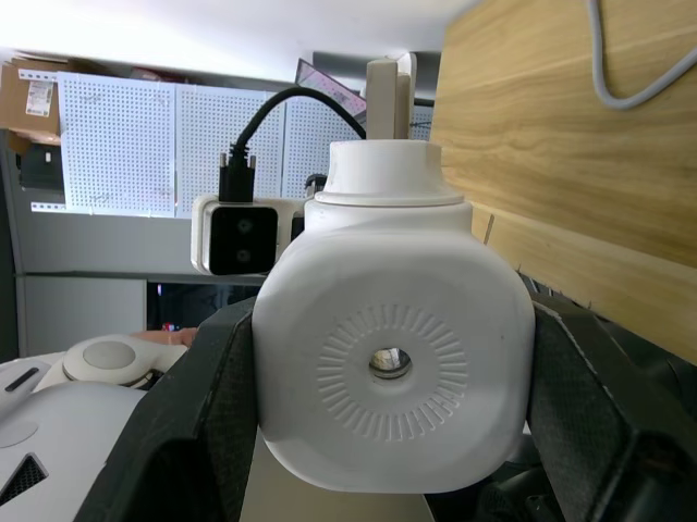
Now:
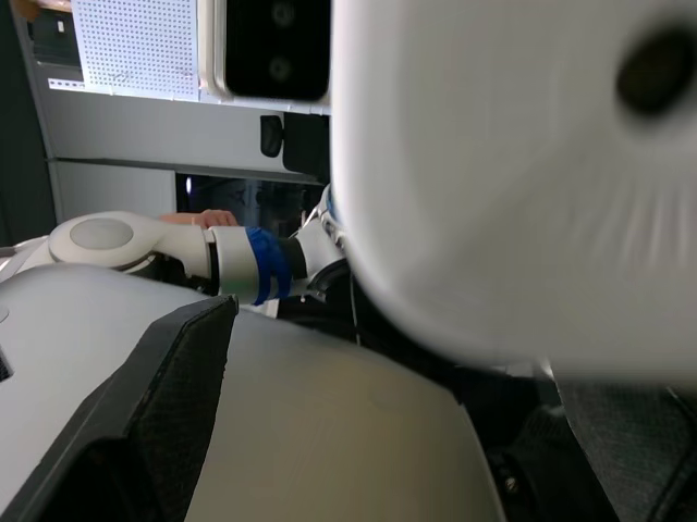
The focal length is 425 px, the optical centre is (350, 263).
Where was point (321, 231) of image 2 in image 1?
hidden
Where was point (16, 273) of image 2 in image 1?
[33, 392]
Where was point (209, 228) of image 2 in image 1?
hidden
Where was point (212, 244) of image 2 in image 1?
hidden
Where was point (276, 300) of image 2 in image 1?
hidden
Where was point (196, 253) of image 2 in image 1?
hidden
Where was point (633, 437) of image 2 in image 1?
on the gripper
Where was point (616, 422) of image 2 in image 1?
on the gripper
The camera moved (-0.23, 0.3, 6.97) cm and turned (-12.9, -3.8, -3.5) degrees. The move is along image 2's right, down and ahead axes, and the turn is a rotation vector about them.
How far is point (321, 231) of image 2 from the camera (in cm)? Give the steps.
Same point in image 1: hidden, so can't triangulate
Depth ~ 37.6 cm
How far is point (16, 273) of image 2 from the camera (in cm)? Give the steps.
Same point in image 1: (33, 392)
Lens distortion: too large to triangulate
Depth ~ 25.4 cm
